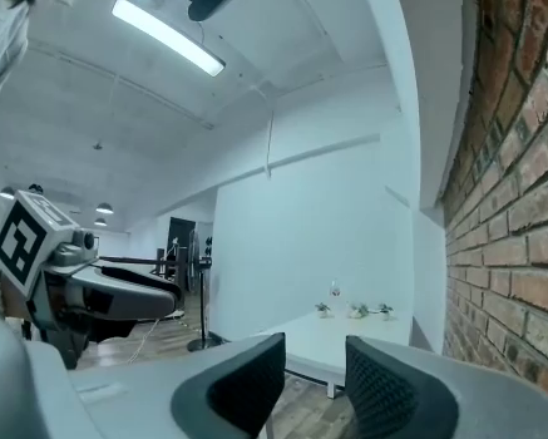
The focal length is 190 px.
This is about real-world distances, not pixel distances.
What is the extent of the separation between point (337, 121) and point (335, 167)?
42.8 centimetres

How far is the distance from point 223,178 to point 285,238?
1427 mm

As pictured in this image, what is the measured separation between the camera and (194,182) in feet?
10.86

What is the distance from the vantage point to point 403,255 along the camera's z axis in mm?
939

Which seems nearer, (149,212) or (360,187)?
(360,187)

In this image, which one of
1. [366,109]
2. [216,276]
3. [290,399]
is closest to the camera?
[290,399]

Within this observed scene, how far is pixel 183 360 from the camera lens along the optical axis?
67 mm

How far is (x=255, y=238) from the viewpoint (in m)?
1.96

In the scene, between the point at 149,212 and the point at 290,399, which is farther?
the point at 149,212

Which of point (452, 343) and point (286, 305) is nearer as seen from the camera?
point (452, 343)

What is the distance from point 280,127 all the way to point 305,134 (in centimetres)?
43.0

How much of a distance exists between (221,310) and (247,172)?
1.72 m

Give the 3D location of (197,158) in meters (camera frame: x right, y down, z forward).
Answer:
(-1.417, -1.117, 3.451)

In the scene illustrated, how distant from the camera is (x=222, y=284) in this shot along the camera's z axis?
7.530 feet

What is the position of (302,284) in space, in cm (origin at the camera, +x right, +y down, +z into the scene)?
(21.8, 51.1, 142.6)

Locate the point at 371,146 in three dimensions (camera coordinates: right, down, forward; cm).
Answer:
(69.7, -56.4, 124.3)

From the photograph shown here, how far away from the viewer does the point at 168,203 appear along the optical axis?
407.8 cm

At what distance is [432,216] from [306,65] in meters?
1.90

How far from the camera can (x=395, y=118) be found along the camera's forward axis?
1097mm

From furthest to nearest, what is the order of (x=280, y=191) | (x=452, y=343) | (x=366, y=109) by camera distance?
(x=280, y=191) → (x=366, y=109) → (x=452, y=343)

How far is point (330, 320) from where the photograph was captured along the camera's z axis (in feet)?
2.88

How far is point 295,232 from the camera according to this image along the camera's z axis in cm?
158.8

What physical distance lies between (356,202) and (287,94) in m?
1.65
